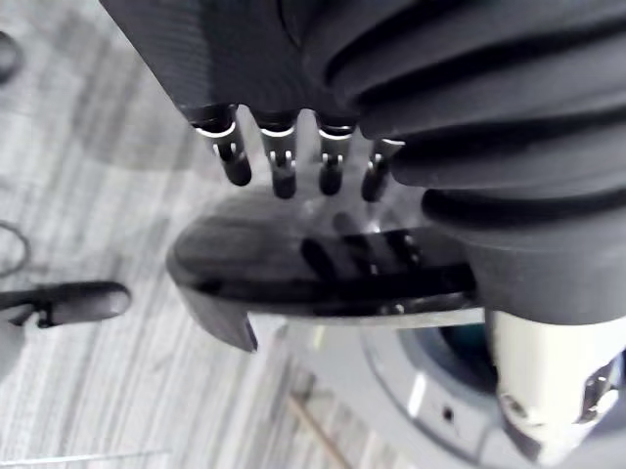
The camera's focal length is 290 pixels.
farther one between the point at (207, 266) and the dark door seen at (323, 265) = The point at (207, 266).
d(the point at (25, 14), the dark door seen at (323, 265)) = 61.4 cm.
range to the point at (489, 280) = 7.1 cm.
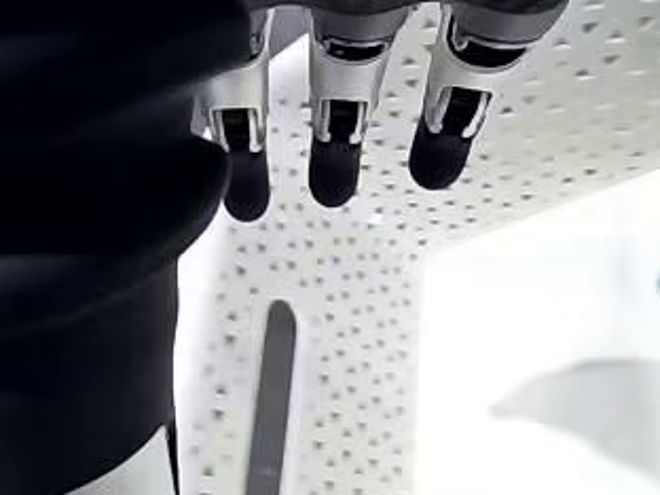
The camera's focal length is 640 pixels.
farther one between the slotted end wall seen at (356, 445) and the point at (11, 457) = The slotted end wall seen at (356, 445).
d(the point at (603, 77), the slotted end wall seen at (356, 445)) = 17.8 cm.
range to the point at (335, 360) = 29.4 cm.
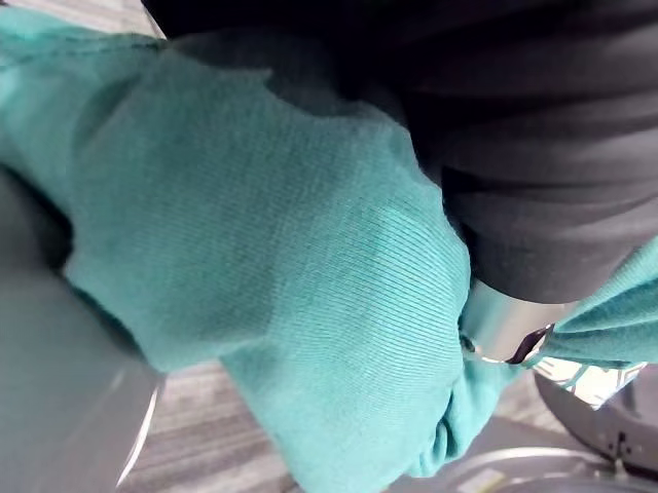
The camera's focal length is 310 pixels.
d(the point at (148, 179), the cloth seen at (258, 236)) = 2.1 cm.
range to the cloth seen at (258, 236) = 5.3 cm.
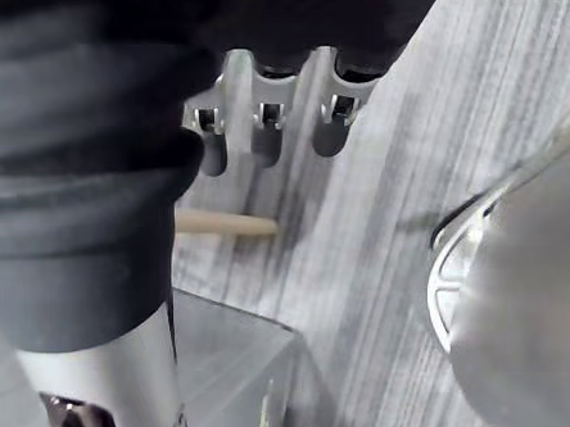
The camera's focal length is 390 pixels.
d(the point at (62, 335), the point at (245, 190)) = 62.3 cm.
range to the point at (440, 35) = 56.6 cm.
